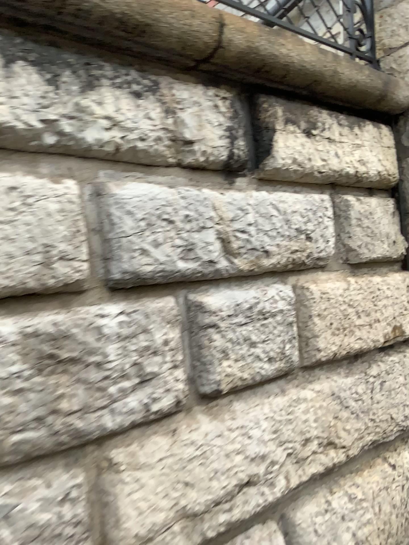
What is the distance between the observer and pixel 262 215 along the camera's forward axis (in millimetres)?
1905

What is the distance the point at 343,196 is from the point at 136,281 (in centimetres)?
135

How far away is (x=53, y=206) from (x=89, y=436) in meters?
0.70

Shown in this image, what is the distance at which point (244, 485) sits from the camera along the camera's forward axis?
1.69 metres

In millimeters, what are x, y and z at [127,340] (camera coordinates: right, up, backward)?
(-241, -236, -1434)

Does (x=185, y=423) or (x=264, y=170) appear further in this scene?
(x=264, y=170)

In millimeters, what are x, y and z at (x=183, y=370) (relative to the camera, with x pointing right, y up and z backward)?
(-71, -363, -1574)

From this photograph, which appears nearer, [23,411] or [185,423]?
[23,411]

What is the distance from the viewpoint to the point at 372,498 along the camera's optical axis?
7.15 feet

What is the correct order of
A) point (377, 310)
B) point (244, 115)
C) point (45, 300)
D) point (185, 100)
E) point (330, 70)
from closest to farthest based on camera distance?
point (45, 300)
point (185, 100)
point (244, 115)
point (330, 70)
point (377, 310)

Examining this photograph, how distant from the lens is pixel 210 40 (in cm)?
168

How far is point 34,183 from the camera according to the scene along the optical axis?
1313 millimetres

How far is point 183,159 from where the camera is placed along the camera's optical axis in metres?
1.73

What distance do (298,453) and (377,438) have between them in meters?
0.61

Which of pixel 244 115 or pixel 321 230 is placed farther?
pixel 321 230

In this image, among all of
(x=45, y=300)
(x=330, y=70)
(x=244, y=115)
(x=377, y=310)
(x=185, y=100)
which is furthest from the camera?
(x=377, y=310)

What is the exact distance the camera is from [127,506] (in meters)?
1.40

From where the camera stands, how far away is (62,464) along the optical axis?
4.34 ft

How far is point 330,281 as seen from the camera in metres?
2.17

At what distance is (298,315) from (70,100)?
1.28 m

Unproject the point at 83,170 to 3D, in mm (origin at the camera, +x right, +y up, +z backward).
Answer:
(-399, 319, -1494)

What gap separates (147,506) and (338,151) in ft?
5.99

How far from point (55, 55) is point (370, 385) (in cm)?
199
